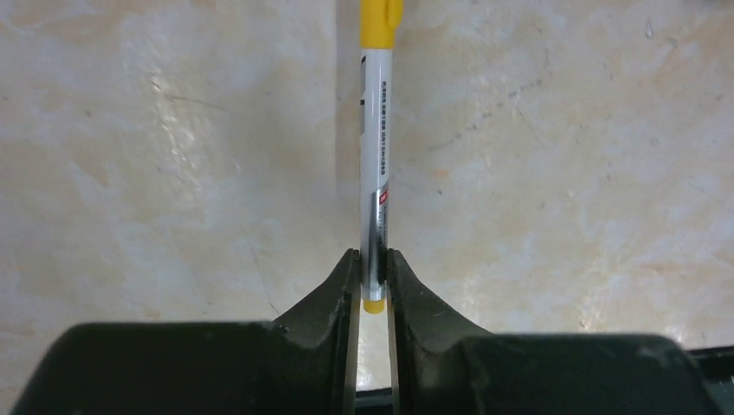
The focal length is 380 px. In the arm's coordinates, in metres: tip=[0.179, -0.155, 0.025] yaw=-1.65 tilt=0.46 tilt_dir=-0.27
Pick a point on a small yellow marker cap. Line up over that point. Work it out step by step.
Small yellow marker cap: pixel (373, 306)
Going straight down, the gripper lands at: (373, 255)
Offset right in the picture ≈ -0.001 m
Offset up in the picture ≈ -0.018 m
Picture right, in the arm's axes = (cos(yaw), sin(yaw)) = (cos(-1.65), sin(-1.65)) = (-0.079, -0.997)
Picture up, in the arm's axes = (-sin(yaw), cos(yaw)) = (0.997, -0.079)
Move = offset right × picture right + offset up × picture up = -0.001 × (-0.079, -0.997) + (-0.018) × (0.997, -0.079) = (-0.018, 0.002) m
Target = tip + move = (0.179, -0.155) + (-0.018, 0.002) = (0.161, -0.153) m
Distance to move = √((-0.018)² + 0.002²) = 0.018 m
Lined up to begin with (within 0.02 m)? 0.018 < 0.02, so yes
